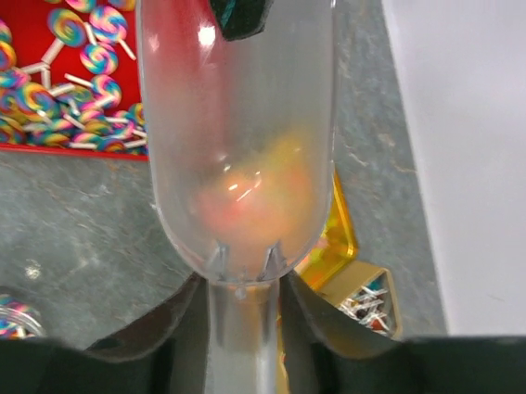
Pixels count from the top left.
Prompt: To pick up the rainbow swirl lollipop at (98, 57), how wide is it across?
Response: The rainbow swirl lollipop at (98, 57): about 3 cm.

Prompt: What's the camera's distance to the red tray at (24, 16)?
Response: The camera is 26 cm from the red tray at (24, 16).

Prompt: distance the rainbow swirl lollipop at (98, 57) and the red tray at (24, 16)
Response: Straight line: 5 cm.

